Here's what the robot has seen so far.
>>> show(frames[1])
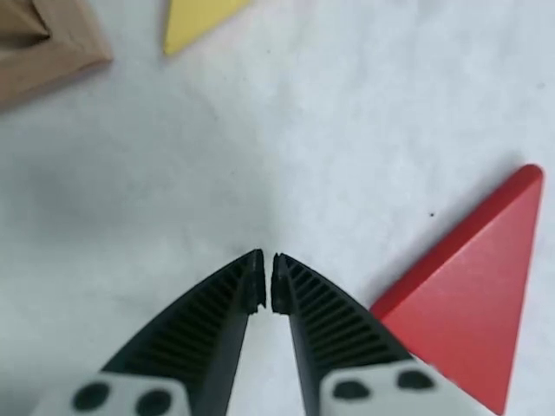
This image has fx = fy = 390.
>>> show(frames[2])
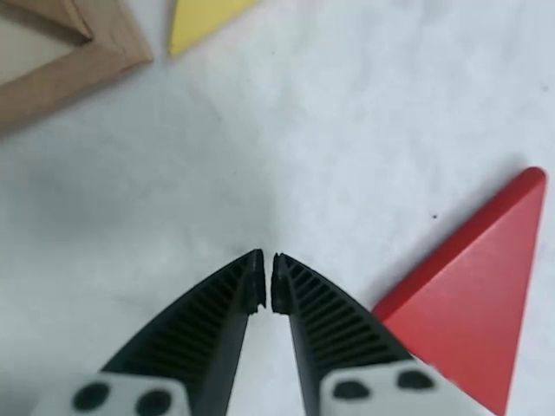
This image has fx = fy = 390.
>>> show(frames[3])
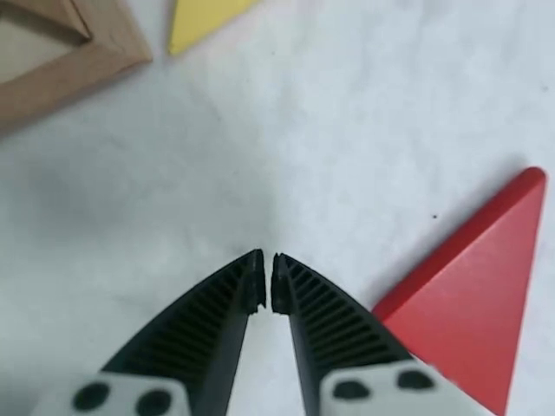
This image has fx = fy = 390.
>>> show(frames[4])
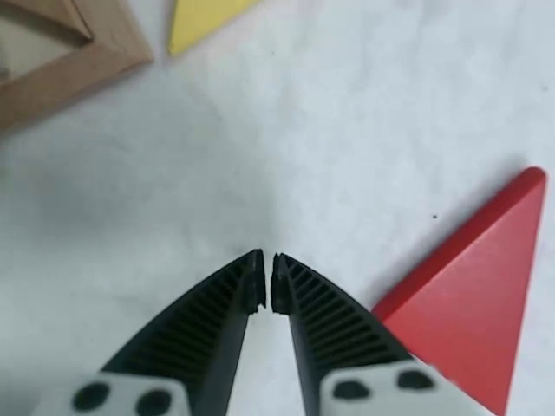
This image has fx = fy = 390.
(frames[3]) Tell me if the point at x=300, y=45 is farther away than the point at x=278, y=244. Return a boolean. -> false
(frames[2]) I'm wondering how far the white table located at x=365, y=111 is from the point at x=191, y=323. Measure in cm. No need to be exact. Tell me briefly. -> Somewhere around 7 centimetres.
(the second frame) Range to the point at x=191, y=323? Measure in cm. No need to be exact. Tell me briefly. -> Estimated at 9 centimetres.
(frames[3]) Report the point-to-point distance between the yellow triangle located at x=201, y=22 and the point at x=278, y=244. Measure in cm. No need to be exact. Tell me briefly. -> The distance is about 7 centimetres.
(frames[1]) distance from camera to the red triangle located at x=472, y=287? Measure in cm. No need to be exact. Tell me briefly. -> 13 centimetres from the camera.
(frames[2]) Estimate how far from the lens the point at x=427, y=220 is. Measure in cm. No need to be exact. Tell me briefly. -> Depth: 13 centimetres.
